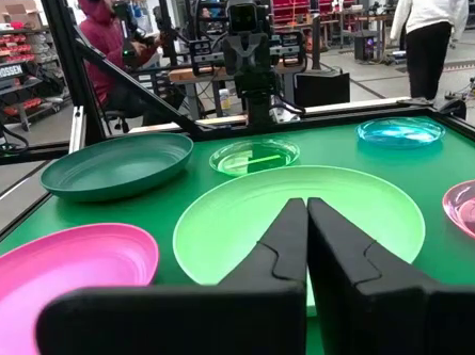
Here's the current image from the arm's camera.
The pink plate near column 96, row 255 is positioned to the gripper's left.
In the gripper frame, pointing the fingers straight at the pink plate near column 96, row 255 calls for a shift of 20.0 centimeters left and 17.4 centimeters down.
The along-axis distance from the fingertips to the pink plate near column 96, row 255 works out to 22.5 centimeters.
